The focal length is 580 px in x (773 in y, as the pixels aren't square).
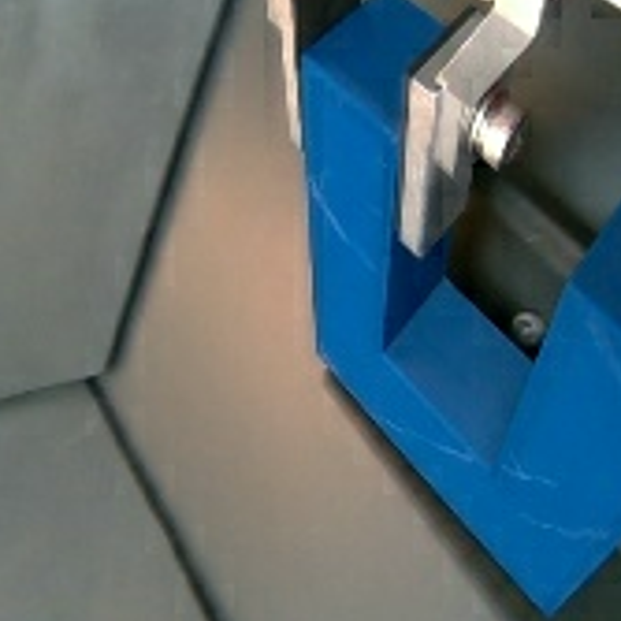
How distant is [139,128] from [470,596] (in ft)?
0.78

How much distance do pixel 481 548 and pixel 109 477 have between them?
0.24m

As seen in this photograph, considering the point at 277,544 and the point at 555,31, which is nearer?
the point at 555,31

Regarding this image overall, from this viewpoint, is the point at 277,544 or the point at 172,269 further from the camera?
the point at 172,269

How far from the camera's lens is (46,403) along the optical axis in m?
0.38

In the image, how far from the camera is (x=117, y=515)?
1.130 feet

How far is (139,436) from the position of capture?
1.179 feet

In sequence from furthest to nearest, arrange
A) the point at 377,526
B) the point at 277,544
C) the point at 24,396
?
the point at 24,396, the point at 277,544, the point at 377,526

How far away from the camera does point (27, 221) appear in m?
0.33

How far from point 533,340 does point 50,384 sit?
0.30 meters

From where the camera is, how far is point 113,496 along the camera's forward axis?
1.146 feet

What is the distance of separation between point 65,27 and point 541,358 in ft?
0.89

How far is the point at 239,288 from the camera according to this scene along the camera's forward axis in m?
0.30

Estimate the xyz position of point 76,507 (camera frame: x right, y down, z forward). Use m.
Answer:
(-0.137, 0.087, 0.350)

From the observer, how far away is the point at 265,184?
28.5 centimetres

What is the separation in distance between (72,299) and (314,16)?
0.863 ft

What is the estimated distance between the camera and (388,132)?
12.3 cm

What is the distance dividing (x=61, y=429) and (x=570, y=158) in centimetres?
31.7

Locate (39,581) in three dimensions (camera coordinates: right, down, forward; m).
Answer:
(-0.151, 0.114, 0.334)

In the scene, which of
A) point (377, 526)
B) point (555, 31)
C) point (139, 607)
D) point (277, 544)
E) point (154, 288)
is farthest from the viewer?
point (154, 288)

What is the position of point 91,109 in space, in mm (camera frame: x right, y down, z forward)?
(-116, -80, 310)

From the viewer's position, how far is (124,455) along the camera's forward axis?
14.19 inches

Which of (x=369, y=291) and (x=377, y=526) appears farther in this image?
(x=377, y=526)
